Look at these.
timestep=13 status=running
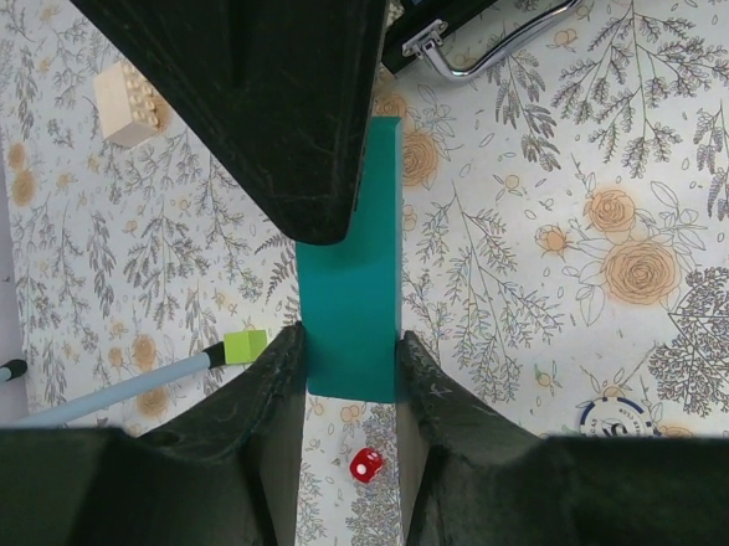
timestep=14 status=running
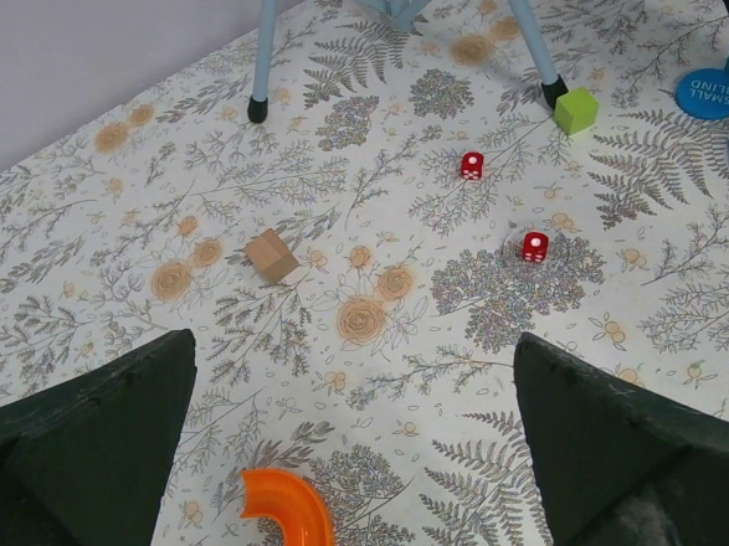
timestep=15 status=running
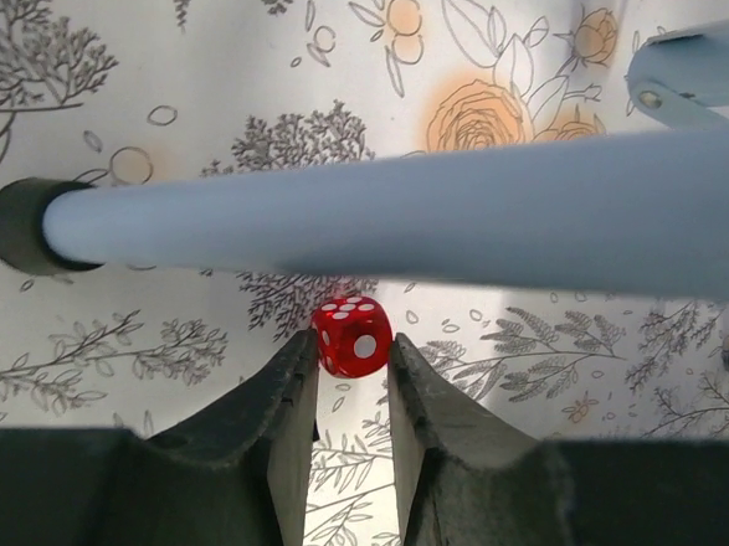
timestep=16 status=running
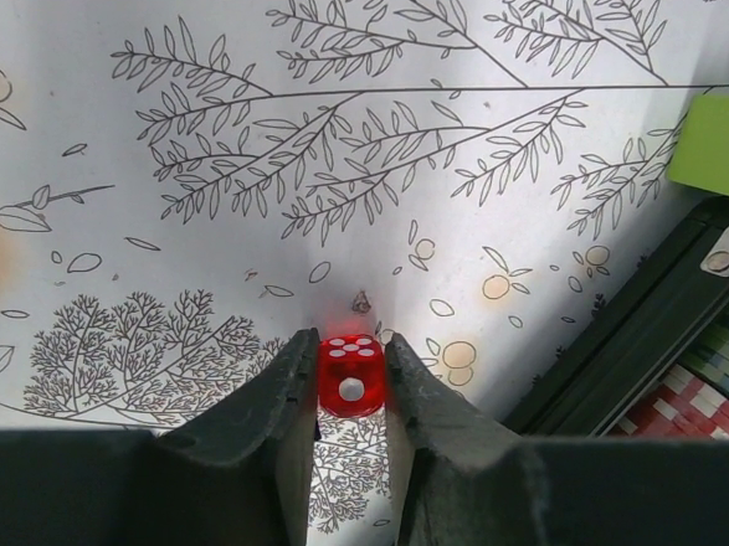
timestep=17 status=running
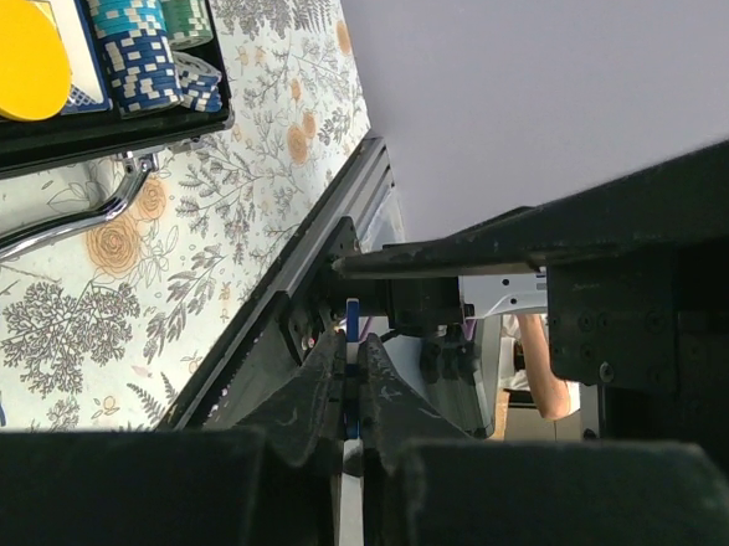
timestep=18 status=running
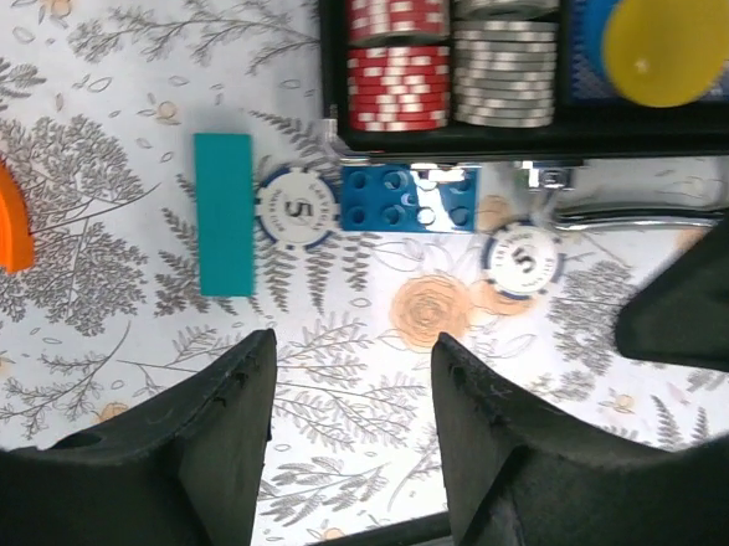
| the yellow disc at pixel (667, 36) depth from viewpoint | 8 inches |
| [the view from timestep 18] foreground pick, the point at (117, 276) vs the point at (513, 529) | the point at (513, 529) |
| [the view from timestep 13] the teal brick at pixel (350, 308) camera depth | 5 inches |
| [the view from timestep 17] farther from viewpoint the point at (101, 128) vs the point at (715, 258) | the point at (101, 128) |
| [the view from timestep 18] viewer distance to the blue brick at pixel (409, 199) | 10 inches |
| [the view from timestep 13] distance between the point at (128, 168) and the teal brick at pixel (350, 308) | 18 inches |
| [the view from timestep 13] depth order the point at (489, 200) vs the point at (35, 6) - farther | the point at (35, 6) |
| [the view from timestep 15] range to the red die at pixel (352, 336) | 6 inches |
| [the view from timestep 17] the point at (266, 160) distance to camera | 19 inches |
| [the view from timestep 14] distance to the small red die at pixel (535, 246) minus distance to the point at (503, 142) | -3 inches |
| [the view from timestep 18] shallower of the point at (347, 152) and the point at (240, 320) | the point at (347, 152) |
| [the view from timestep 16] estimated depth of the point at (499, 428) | 3 inches |
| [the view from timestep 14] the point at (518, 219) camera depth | 17 inches |
